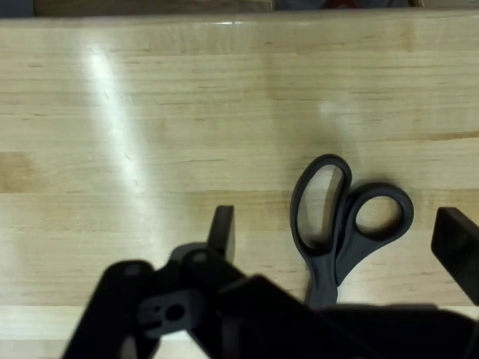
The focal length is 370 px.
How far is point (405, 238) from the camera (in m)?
0.225
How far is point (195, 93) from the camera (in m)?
0.207
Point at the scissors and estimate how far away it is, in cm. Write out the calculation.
Position in the image: (333, 260)
Edge pixels: (295, 188), (365, 257)
Apparent span = √((365 − 295)² + (257 − 188)²) = 98 px
True span ≈ 6.1 cm
Depth = focal length × true span ÷ apparent span = 370 × 6.1 ÷ 98 = 23.0 cm
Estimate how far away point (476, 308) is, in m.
0.236
